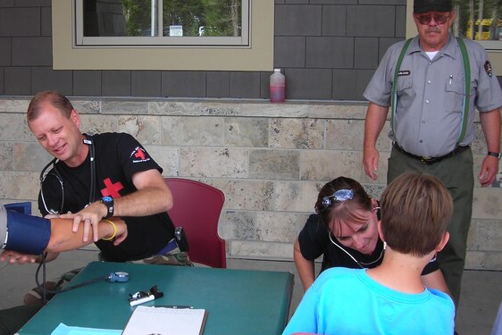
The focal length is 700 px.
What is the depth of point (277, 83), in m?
4.770
